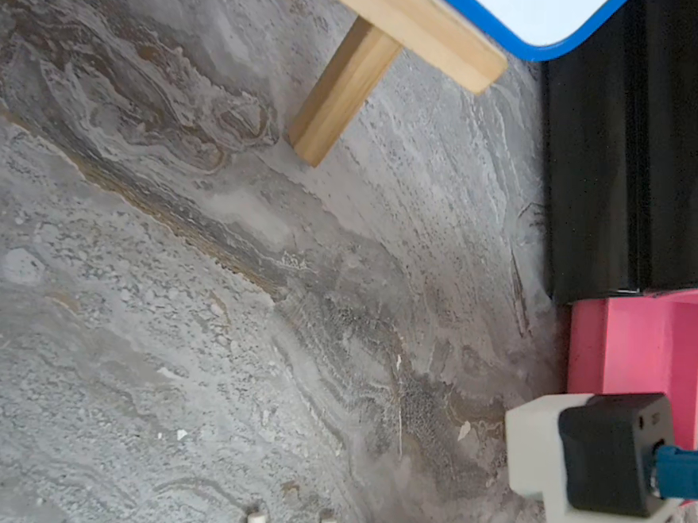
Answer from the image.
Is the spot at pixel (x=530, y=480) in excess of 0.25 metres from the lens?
No.
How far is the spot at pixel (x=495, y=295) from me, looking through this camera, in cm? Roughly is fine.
About 31 centimetres.
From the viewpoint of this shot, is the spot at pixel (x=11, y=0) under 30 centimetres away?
Yes.
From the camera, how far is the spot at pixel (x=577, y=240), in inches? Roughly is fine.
About 13 inches.
